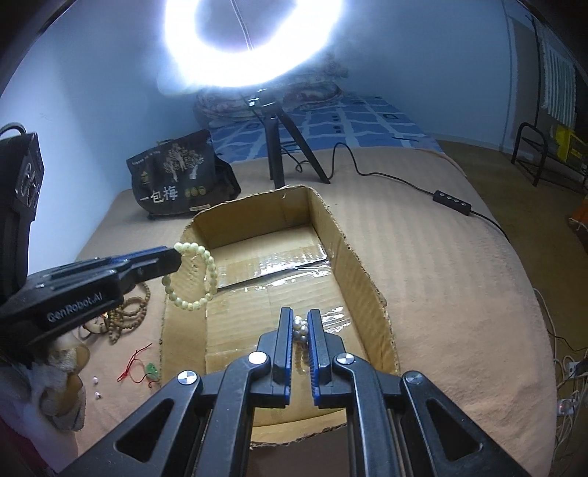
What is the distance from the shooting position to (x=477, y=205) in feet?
0.982

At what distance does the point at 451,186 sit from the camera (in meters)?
0.344

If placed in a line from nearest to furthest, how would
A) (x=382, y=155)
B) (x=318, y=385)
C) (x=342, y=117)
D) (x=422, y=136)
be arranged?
(x=318, y=385) < (x=382, y=155) < (x=422, y=136) < (x=342, y=117)

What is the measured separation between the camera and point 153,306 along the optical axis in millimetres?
265

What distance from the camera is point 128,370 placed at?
7.91 inches

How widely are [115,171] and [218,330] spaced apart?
0.719 m

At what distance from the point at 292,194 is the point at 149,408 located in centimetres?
27.2

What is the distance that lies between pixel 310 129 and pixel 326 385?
2.595ft

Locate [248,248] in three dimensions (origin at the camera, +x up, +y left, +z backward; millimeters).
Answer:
(10, 64, -301)

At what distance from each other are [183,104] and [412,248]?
1.162 meters

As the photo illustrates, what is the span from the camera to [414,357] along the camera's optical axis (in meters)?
0.175

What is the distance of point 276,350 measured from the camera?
83mm

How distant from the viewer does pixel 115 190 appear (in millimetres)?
562

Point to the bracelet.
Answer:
(200, 275)

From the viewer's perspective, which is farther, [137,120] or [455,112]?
[455,112]

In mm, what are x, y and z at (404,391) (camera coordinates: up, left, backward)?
(-45, -36, -59)

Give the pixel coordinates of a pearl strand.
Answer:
(300, 330)

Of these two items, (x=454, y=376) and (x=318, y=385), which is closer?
(x=318, y=385)

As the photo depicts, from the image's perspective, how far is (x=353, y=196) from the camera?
0.359 m
